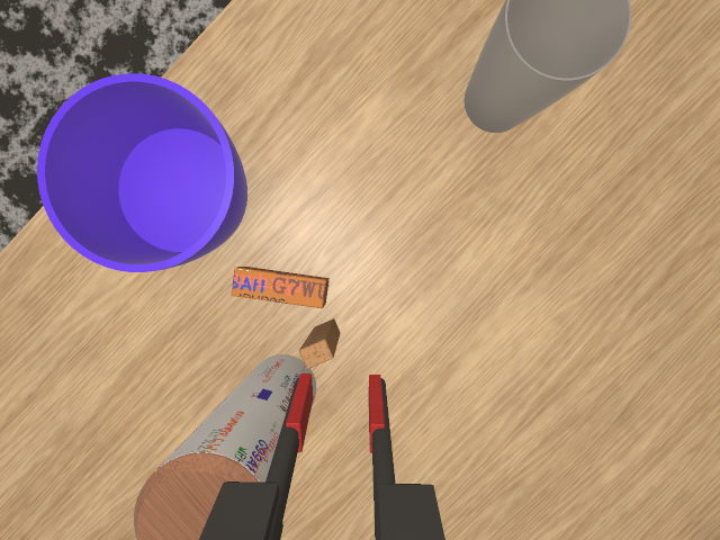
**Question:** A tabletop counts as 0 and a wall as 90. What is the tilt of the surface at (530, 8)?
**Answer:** about 86 degrees

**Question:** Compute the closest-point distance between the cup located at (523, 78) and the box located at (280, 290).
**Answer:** about 6.3 inches

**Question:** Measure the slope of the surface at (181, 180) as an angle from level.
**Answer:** about 0 degrees

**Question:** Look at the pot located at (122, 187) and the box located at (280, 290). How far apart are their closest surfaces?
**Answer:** about 0.7 inches

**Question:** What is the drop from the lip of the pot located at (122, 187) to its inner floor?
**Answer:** about 1.9 inches

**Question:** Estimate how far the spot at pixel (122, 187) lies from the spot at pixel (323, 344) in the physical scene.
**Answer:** about 7.9 inches

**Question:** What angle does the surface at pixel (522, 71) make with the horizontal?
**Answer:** about 89 degrees

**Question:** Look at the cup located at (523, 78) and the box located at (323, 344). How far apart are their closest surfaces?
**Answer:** about 7.1 inches

